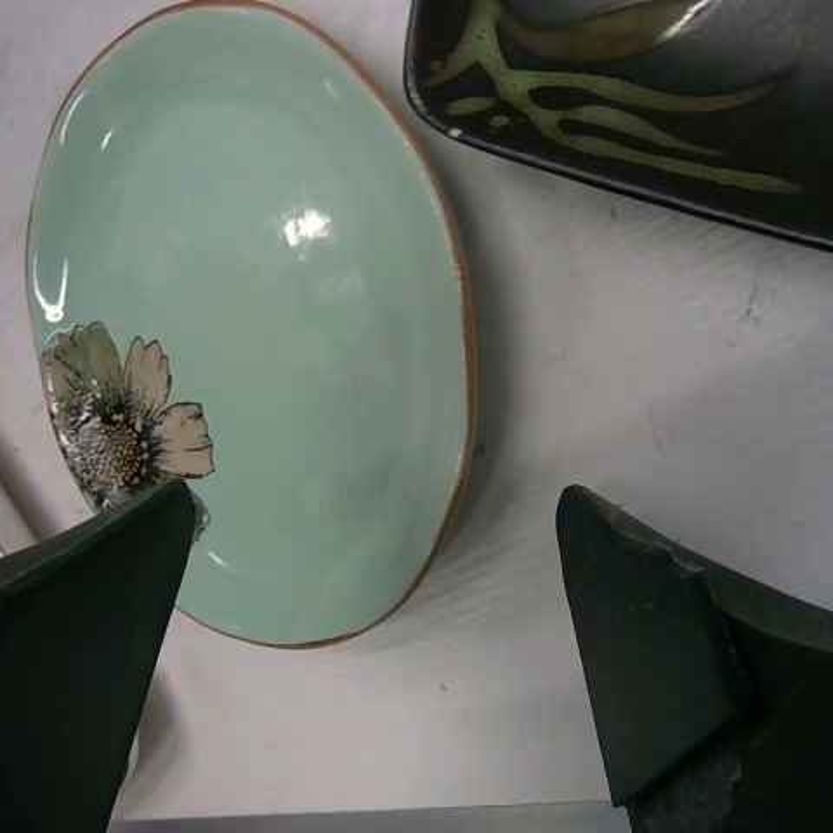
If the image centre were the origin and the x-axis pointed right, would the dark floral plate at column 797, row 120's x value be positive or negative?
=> positive
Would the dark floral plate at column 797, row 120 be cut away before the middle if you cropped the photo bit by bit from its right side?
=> yes
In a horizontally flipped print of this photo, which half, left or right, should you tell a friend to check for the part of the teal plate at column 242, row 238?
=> right
